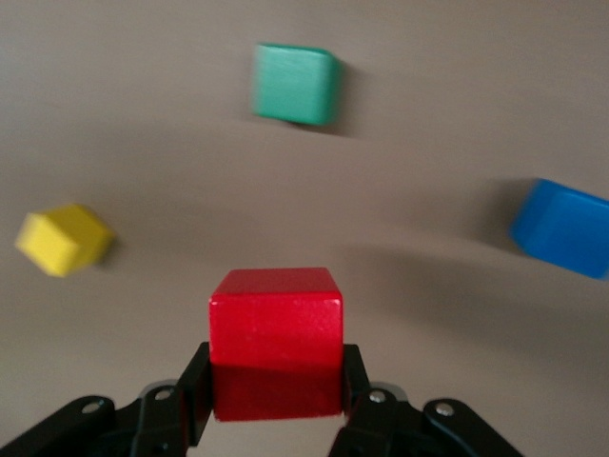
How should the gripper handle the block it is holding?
Keep a steady, even grip on its two opposite sides so it doesn't slip or twist.
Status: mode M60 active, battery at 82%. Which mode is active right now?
M60
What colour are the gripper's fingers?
Black
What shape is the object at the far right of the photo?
It is a box-like block with flat sides.
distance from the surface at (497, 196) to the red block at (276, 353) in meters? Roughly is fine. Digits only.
0.23
